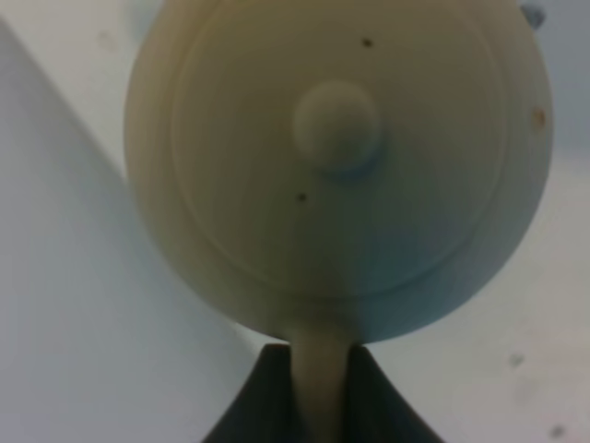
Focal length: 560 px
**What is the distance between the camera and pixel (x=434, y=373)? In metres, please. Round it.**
Around 0.35 m

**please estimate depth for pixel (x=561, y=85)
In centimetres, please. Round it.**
Around 20 cm

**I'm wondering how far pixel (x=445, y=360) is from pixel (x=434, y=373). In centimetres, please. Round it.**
Around 2 cm

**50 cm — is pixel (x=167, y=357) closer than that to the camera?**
Yes

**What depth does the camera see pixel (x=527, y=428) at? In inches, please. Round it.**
Around 13 in

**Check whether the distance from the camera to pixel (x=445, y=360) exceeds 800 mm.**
No

